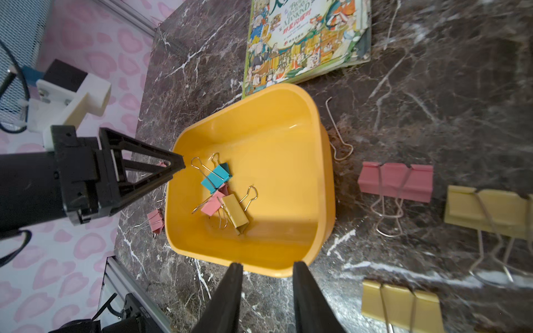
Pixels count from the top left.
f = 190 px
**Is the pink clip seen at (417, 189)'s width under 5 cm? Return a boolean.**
true

